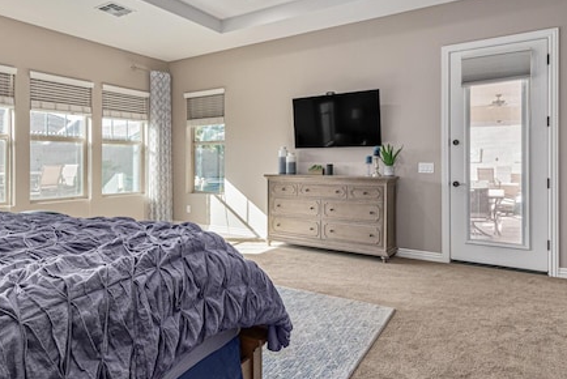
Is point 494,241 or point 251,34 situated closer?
point 494,241

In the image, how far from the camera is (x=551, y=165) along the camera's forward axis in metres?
3.90

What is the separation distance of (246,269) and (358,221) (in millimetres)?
3150

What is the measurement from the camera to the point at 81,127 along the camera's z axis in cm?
536

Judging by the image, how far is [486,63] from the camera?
412 cm

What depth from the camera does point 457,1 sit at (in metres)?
4.22

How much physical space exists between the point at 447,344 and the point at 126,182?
4.99m

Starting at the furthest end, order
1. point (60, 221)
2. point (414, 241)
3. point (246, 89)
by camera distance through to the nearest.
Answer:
point (246, 89), point (414, 241), point (60, 221)

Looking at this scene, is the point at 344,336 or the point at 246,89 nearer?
the point at 344,336

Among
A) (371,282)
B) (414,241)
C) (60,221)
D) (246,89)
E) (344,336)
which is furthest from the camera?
(246,89)

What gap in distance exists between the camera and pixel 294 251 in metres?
5.03

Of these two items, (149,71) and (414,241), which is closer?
(414,241)

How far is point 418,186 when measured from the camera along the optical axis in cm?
458

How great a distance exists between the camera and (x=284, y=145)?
5.47m

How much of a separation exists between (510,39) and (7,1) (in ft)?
17.1

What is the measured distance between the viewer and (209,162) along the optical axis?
632cm

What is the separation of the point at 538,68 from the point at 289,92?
111 inches

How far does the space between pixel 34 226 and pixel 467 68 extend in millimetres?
4200

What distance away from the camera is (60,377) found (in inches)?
36.7

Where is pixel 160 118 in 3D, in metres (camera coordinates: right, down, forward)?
(-2.01, -1.16, 6.26)

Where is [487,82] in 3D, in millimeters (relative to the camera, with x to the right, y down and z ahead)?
(2105, -1111, 4121)

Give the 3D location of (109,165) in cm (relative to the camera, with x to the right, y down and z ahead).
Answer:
(-260, -37, 575)

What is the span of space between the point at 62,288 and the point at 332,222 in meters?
3.91
